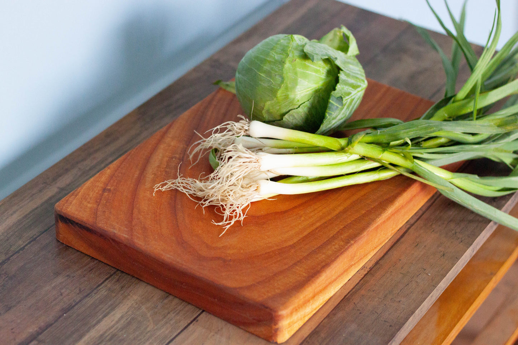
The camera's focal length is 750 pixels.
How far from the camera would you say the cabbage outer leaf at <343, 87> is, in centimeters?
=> Approximately 92.2 cm.
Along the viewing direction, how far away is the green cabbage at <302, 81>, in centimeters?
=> It's about 90.9 cm away.
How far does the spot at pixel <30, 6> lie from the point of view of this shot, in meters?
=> About 0.935 m from the camera.
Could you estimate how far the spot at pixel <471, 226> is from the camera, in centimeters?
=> I'd estimate 96.0 cm.
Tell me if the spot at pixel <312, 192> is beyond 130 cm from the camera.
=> No
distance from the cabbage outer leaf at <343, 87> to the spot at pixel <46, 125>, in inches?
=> Somewhere around 16.2 in.
